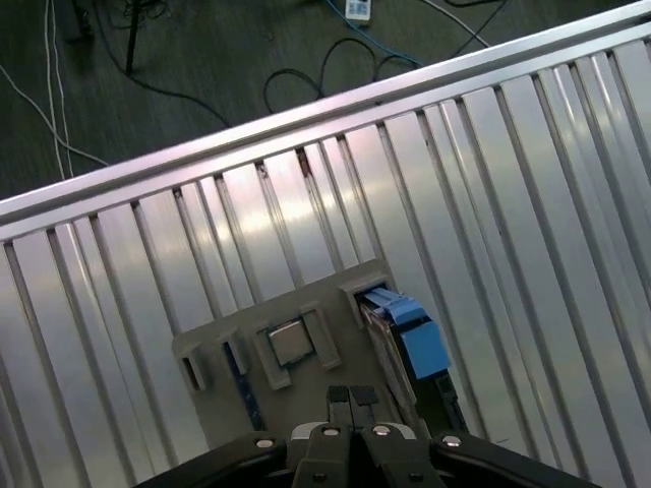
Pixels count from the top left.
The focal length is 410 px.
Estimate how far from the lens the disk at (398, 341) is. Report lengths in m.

~0.218 meters

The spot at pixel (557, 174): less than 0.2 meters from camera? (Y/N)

N

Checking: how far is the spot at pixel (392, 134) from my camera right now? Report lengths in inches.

~15.0 inches

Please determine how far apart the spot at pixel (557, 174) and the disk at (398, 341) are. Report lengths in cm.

~27.9 centimeters

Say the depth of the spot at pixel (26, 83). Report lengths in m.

~1.202 meters

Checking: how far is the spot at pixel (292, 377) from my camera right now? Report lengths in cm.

~36.2 centimeters

